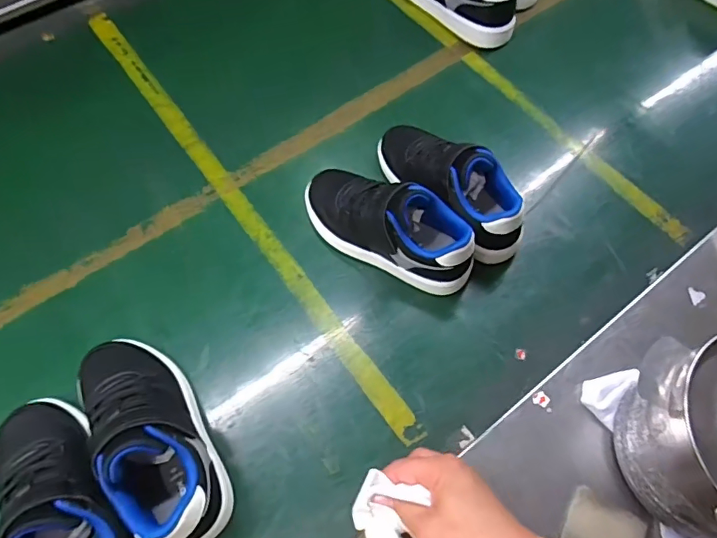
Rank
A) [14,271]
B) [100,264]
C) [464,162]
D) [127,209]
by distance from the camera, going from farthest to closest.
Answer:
[127,209] > [14,271] > [100,264] > [464,162]

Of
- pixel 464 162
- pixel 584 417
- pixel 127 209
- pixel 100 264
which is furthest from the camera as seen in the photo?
pixel 127 209

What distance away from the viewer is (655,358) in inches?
13.15

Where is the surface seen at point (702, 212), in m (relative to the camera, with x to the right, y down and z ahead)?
(0.375, -0.062, 0.505)

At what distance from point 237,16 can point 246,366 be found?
0.50 metres

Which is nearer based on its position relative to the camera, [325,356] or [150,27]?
[325,356]

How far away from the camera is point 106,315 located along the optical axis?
0.50 metres

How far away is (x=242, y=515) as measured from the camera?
0.42 metres

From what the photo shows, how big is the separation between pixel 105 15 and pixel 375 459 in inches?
26.31

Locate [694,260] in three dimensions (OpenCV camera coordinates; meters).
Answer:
(0.336, -0.008, 0.463)

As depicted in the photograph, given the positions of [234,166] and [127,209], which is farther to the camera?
[127,209]

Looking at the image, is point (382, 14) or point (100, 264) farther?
point (382, 14)

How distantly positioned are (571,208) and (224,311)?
39.0 centimetres

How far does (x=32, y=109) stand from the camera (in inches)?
25.55

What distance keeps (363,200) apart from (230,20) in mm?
396

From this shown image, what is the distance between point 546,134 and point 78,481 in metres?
0.58

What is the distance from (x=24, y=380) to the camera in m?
0.46

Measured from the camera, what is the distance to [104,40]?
652 millimetres

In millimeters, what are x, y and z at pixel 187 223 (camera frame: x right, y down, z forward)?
(-185, -50, 538)

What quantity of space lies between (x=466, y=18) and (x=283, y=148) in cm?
29.0

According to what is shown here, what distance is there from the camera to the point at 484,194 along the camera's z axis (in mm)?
516

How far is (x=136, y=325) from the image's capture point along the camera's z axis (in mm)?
497

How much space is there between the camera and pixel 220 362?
47.9 centimetres
